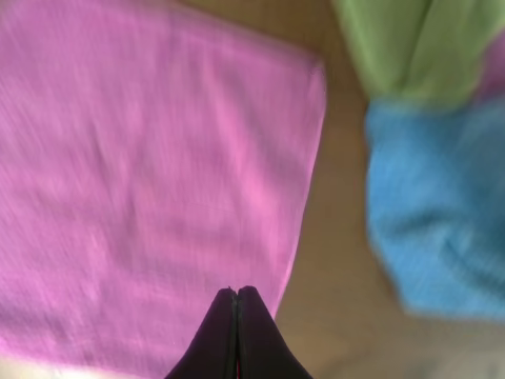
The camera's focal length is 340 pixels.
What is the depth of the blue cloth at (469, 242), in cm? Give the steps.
Actual size ~ 18.5 cm
Endpoints: (469, 107), (469, 317)
Size in the image = 317 - 107 = 210 px
Depth = focal length * actual size / size in the image = 340 * 18.5 / 210 = 30.0 cm
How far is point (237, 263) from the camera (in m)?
0.29
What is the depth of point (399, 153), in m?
0.29
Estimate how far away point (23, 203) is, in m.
0.27
